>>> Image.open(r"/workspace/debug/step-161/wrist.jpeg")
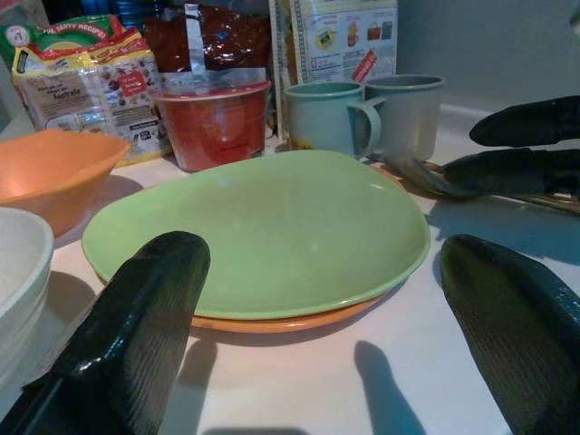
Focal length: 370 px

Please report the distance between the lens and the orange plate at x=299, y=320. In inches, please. 6.6 in.
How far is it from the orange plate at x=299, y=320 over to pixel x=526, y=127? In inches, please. 6.3 in.
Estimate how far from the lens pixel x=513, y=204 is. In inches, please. 11.7 in.
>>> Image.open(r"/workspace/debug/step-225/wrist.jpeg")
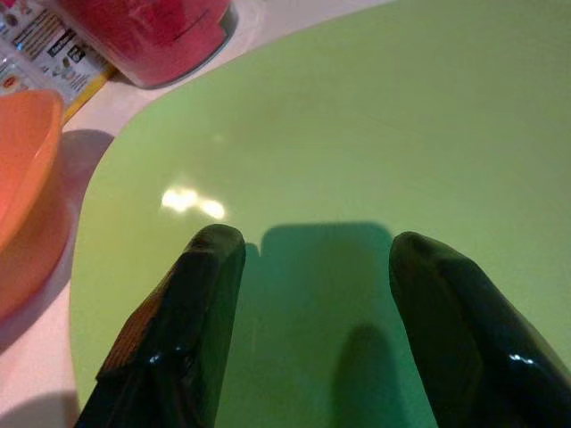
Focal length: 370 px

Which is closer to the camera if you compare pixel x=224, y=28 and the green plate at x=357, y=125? The green plate at x=357, y=125.
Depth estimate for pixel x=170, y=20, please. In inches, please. 9.8 in.
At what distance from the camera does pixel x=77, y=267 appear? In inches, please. 6.2 in.
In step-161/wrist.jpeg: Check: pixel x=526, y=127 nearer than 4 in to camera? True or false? False.
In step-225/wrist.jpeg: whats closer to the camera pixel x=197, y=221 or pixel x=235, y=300 Pixel x=235, y=300.
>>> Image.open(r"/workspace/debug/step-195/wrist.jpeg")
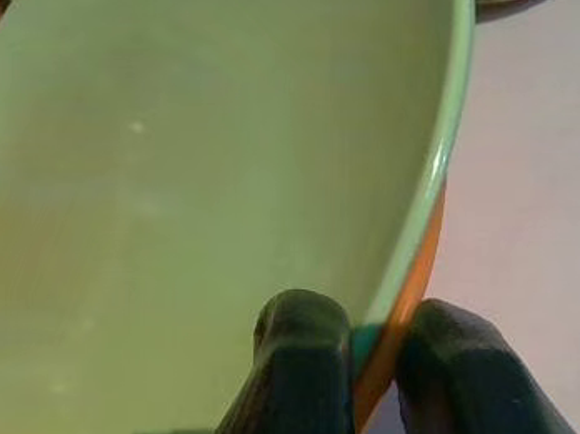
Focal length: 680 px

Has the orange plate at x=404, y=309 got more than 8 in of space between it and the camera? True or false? False.
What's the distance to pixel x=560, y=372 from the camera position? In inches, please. 5.7 in.
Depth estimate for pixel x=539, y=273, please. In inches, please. 6.4 in.
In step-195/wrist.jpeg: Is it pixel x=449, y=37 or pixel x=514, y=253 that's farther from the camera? Pixel x=514, y=253.
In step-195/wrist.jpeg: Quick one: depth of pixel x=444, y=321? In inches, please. 3.3 in.
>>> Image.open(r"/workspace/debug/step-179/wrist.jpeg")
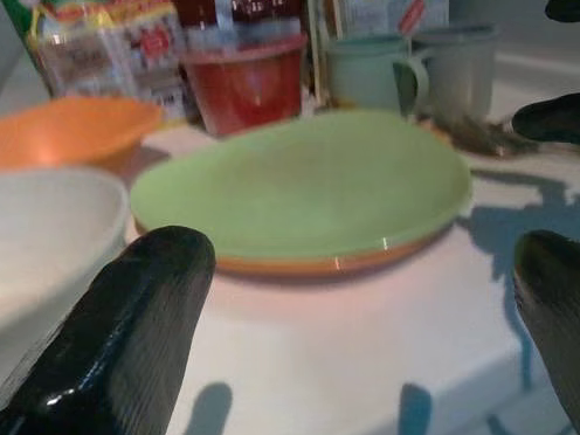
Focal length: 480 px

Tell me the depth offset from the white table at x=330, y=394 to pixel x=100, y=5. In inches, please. 12.2 in.
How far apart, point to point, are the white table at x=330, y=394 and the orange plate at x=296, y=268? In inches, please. 2.7 in.
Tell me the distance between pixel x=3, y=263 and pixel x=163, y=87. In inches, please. 12.4 in.
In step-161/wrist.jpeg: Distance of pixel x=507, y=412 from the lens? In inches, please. 2.8 in.
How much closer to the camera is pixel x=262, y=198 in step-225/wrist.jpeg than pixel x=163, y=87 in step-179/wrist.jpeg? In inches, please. 14.7 in.
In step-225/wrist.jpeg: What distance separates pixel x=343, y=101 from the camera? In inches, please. 6.3 in.
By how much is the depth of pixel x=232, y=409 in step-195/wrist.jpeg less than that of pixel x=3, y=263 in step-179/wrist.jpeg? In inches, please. 7.1 in.
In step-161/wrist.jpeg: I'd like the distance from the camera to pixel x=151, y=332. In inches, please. 2.6 in.
